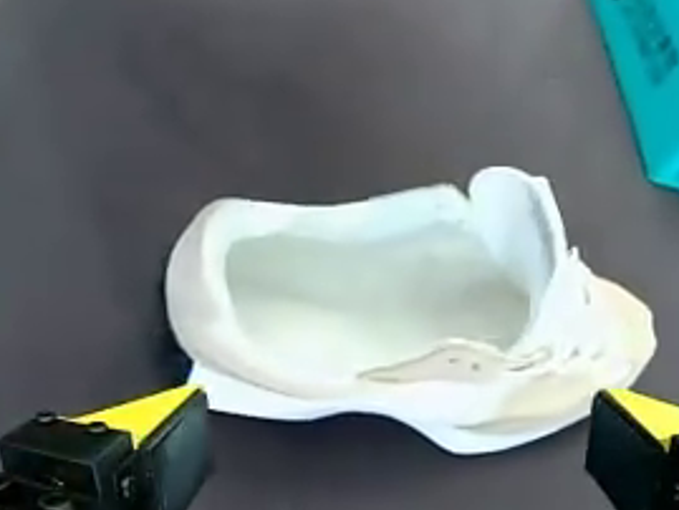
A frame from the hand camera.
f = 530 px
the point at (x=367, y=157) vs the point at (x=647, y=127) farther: The point at (x=647, y=127).
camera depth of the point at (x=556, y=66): 18.7 inches.
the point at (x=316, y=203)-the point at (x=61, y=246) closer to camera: The point at (x=61, y=246).
